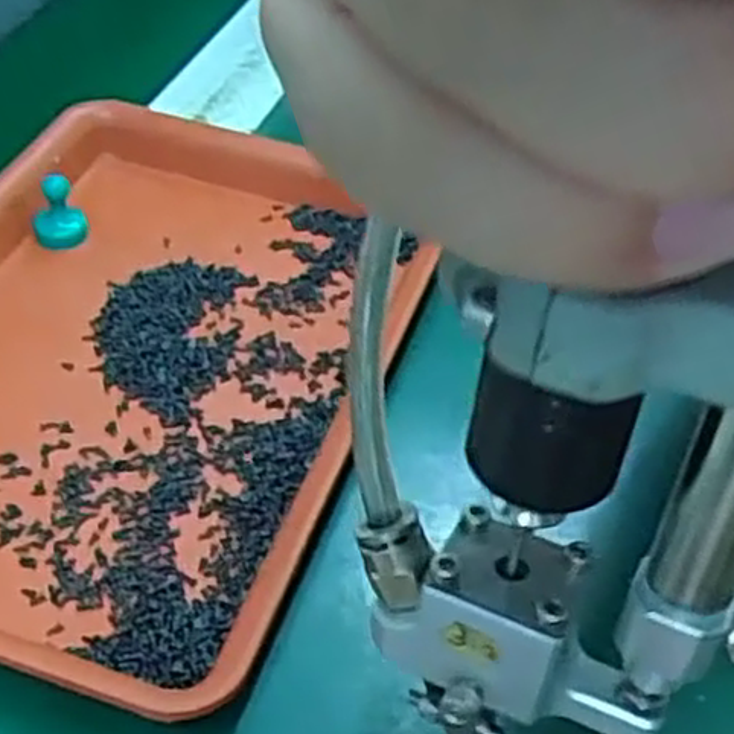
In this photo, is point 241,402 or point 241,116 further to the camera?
point 241,116

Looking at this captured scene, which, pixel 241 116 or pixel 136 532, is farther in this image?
pixel 241 116

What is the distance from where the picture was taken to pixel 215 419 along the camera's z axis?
33.2 centimetres

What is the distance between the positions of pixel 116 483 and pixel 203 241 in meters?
0.124

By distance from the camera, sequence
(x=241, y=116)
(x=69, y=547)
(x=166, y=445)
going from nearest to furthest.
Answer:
(x=69, y=547), (x=166, y=445), (x=241, y=116)

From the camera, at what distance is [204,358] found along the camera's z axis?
0.350m

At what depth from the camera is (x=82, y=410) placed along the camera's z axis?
12.95 inches

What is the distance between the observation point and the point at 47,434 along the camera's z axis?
32.0 centimetres

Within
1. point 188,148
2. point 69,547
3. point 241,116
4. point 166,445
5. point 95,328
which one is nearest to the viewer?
point 69,547

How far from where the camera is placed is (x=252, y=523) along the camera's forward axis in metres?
0.302

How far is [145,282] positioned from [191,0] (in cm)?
49.7

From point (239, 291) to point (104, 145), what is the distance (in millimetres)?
97

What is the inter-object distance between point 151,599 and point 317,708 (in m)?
0.052

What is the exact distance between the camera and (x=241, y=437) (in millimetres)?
326

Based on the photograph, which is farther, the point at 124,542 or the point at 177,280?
the point at 177,280

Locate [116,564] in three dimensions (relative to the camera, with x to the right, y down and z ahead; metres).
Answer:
(-0.068, 0.053, 0.288)

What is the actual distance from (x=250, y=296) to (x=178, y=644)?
14.5cm

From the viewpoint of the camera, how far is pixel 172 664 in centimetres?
26.2

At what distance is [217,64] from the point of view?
503mm

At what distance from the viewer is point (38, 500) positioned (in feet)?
0.990

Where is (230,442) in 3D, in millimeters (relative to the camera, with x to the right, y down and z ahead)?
(-41, 23, 324)

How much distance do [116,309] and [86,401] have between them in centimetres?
4.0

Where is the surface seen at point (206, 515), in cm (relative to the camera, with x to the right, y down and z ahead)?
(-4.5, 4.2, 30.4)
